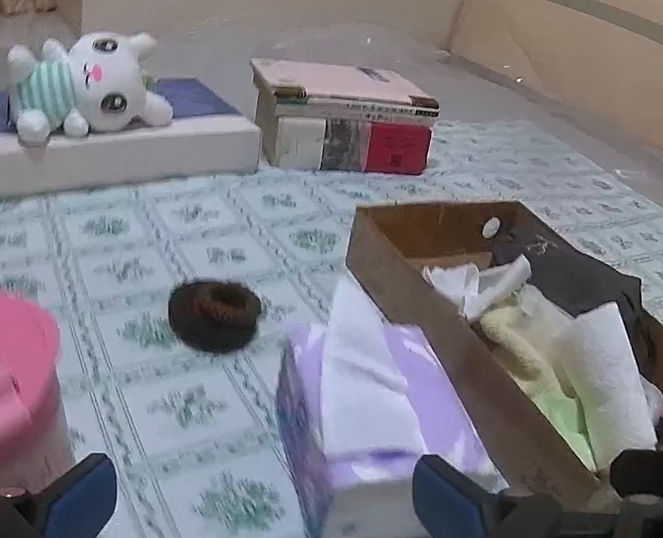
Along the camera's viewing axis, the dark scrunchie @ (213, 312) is 435 mm out.
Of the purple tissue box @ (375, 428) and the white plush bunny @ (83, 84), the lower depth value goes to the purple tissue box.
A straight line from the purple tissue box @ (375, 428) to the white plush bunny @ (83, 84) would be 496 mm long.
